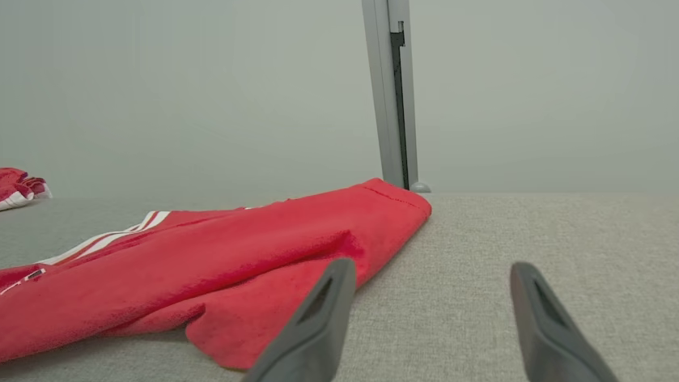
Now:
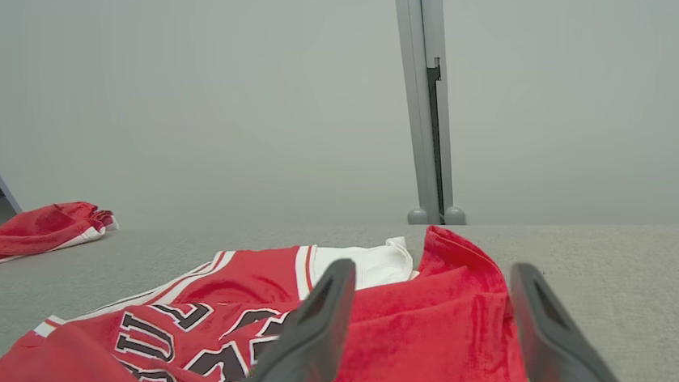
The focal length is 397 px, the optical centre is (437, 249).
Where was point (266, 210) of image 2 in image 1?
[219, 184]
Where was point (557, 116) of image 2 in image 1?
[524, 87]
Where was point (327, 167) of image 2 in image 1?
[284, 137]
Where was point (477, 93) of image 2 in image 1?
[442, 60]
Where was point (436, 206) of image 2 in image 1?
[400, 180]
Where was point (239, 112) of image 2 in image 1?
[187, 76]
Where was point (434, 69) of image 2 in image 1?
[398, 34]
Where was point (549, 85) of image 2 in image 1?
[516, 54]
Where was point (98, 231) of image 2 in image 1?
[25, 196]
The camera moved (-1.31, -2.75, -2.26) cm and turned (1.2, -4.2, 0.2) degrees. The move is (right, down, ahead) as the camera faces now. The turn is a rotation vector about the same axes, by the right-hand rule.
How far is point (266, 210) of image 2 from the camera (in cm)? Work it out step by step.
In image 1: (219, 184)
Lens distortion: small
Without the rotation = (219, 184) rotated by (-1.2, 4.2, -0.2) degrees = (256, 195)
Shift in y = 195 − 210 = -15 px
Pixels from centre = 195 − 249 = -54 px
Depth = (focal length × move down − pixels from centre × move ahead) ÷ shift = (397 × (-2.75) − (-54) × (-2.26)) ÷ (-15) = (-1091.75 − 122.04) ÷ (-15) = -1213.79 ÷ (-15) = 80.9 cm
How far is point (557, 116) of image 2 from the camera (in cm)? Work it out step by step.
In image 1: (524, 87)
Lens distortion: small
Without the rotation = (524, 87) rotated by (-1.2, 4.2, -0.2) degrees = (554, 93)
Shift in y = 93 − 116 = -23 px
Pixels from centre = 93 − 249 = -156 px
Depth = (focal length × move down − pixels from centre × move ahead) ÷ shift = (397 × (-2.75) − (-156) × (-2.26)) ÷ (-23) = (-1091.75 − 352.56) ÷ (-23) = -1444.31 ÷ (-23) = 62.8 cm
